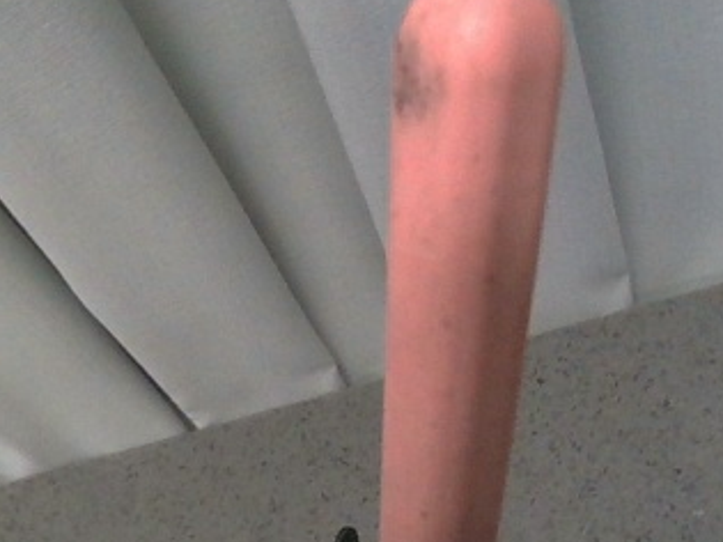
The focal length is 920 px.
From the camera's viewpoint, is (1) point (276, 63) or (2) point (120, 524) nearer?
(1) point (276, 63)

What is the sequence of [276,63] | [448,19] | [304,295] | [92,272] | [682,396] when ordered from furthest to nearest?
[304,295] → [682,396] → [92,272] → [276,63] → [448,19]

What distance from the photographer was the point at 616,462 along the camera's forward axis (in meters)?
0.373

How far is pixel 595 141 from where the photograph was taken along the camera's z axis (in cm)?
36.7

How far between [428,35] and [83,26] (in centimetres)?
26.7

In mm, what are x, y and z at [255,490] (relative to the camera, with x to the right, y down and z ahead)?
(-50, 103, 420)

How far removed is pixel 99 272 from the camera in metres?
0.357

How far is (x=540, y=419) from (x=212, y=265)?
156 millimetres

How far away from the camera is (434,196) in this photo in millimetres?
54

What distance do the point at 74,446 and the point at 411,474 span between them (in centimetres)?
43.2

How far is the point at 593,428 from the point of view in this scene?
1.271 feet

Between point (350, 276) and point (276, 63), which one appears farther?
point (350, 276)

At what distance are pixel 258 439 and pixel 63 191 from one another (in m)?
0.170

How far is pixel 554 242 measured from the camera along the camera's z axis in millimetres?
391

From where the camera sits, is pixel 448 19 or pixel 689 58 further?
pixel 689 58

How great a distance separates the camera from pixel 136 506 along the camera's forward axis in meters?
0.437

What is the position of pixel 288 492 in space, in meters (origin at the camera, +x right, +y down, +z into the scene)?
(-0.034, 0.102, 0.414)

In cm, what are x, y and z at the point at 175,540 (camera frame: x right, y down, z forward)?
(-8.7, 12.7, 41.6)

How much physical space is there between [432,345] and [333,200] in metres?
0.324

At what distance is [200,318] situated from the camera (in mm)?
390

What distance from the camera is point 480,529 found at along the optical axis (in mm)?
64

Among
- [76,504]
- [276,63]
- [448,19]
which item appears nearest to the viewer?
[448,19]
